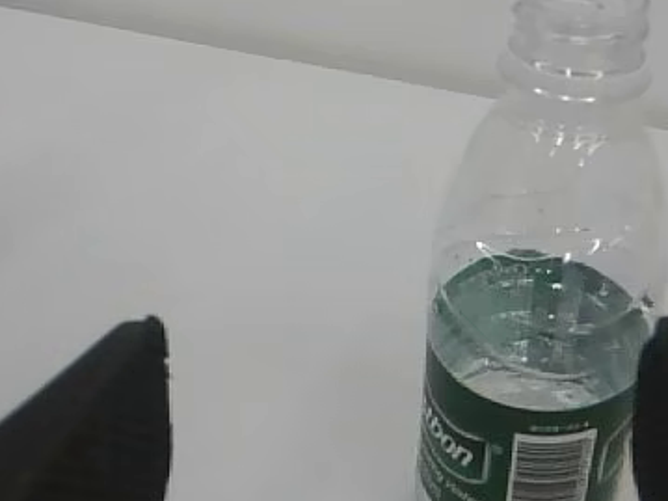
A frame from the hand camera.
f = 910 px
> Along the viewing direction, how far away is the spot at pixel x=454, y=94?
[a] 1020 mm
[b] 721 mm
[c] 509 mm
[c]
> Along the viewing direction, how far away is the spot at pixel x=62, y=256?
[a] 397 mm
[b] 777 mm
[a]
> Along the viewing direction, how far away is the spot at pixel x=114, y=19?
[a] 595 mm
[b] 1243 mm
[a]
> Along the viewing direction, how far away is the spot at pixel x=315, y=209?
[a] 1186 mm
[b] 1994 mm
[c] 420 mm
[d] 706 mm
[c]
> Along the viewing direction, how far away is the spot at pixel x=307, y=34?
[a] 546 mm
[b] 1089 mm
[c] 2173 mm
[a]
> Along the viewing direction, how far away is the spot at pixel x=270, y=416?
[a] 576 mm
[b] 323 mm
[b]
